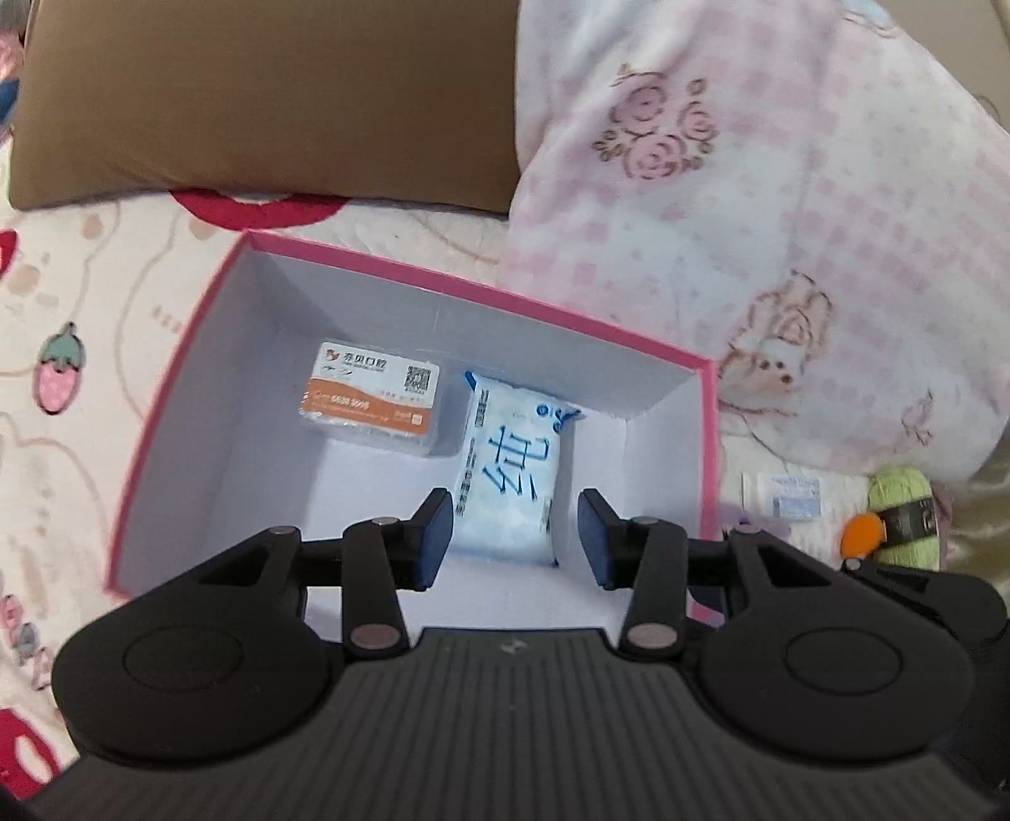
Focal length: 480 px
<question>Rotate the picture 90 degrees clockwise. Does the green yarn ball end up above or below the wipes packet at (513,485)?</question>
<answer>Below.</answer>
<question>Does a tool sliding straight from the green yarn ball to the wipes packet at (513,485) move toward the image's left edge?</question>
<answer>Yes.</answer>
